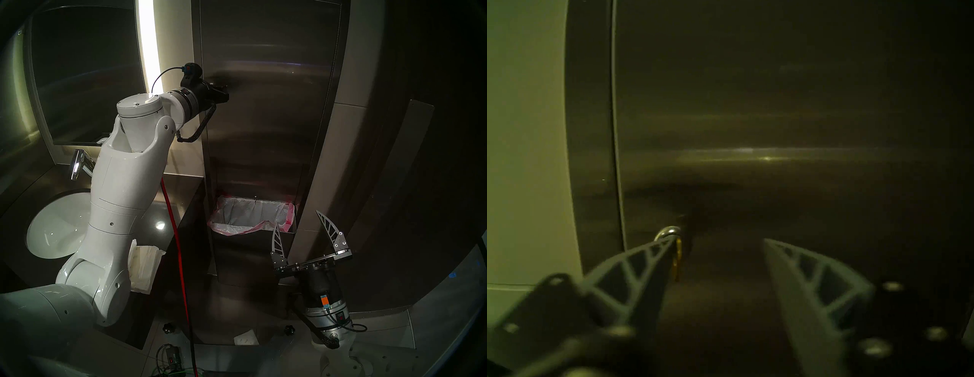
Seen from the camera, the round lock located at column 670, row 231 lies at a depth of 13 cm.
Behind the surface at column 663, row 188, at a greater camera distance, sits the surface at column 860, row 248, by 3 cm.
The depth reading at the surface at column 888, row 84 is 14 cm.
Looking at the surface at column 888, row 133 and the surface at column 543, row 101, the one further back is the surface at column 888, row 133.
